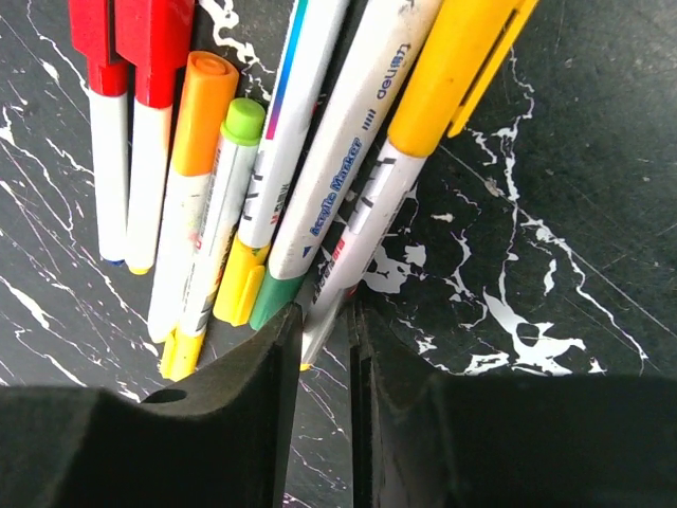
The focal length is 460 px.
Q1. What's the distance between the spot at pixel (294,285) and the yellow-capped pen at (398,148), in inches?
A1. 2.3 in

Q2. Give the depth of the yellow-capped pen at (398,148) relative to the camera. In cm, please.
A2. 9.9 cm

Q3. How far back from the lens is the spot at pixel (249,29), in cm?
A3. 10.5 cm

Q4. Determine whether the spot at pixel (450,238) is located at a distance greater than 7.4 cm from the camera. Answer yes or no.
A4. yes

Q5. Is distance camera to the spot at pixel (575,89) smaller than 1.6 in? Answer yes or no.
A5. no

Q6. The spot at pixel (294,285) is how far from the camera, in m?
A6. 0.140 m

